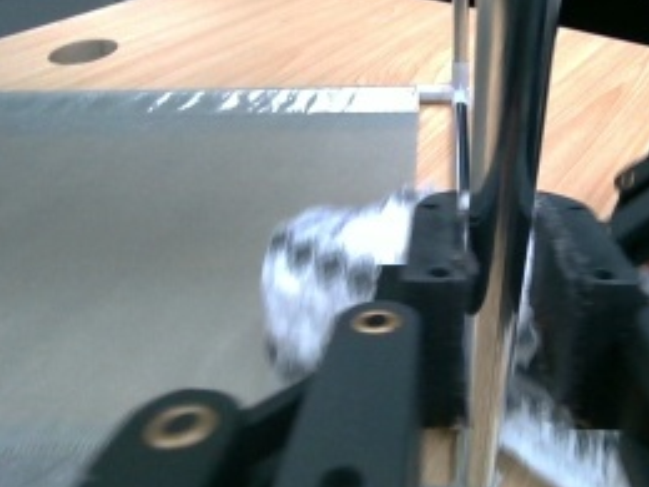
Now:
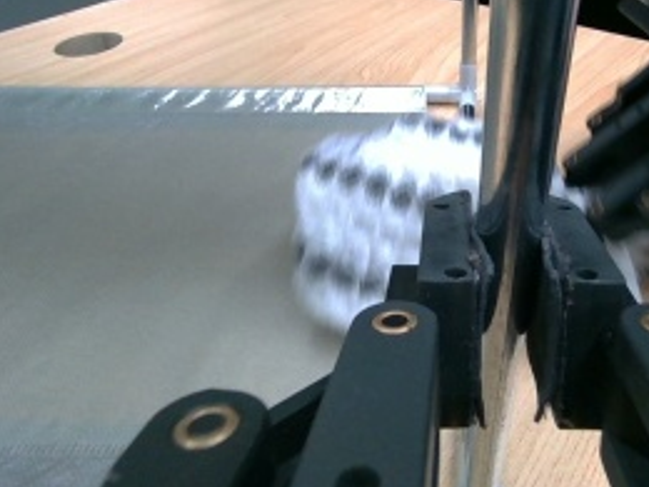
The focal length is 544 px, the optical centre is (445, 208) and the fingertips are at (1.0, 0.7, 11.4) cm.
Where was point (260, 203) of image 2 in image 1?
[257, 204]
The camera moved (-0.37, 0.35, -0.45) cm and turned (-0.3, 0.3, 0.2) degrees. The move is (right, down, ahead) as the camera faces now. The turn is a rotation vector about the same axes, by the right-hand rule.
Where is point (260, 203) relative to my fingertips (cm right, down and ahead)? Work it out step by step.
Same point in image 1: (257, 204)
Lens distortion: small
Corrected for the turn = (257, 204) rotated by (0.3, -0.3, -0.2) degrees = (254, 202)
Parallax in x = 254 − 260 = -6 px, too small to triangulate
Depth by eye ≈ 27.9 cm
Right of the camera = (x − centre x) × depth / focal length = (260 − 445) × 27.9 / 544 = -9.5 cm
Down from the camera = (y − centre y) × depth / focal length = (203 − 208) × 27.9 / 544 = -0.3 cm
From the fingertips = (right, down, depth) − fingertips = (-9.5, -0.3, 27.9) − (1.0, 0.7, 11.4) = (-10.5, -1.0, 16.5) cm
If I closed now, would that point be between the fingertips? no
